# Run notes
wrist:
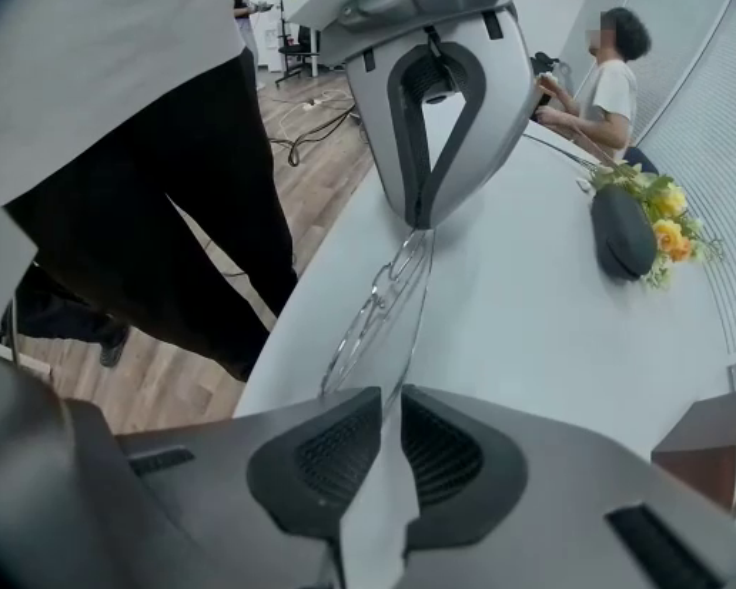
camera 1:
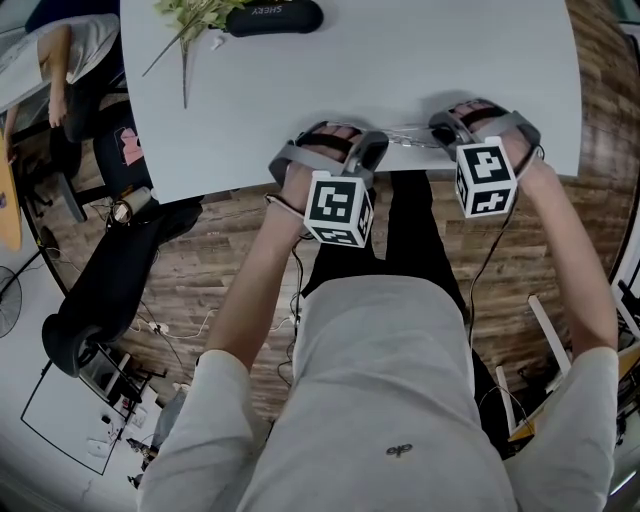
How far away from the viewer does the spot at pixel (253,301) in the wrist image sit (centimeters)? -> 89.2 cm
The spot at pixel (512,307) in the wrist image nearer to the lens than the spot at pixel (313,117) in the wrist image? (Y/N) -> Y
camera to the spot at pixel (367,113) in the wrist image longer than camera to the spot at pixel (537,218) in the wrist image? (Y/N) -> N
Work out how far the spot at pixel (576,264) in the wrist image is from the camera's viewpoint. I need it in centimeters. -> 16.5 cm
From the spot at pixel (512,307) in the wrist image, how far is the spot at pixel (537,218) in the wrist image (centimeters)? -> 12.6 cm
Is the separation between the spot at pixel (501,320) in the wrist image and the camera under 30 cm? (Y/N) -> Y
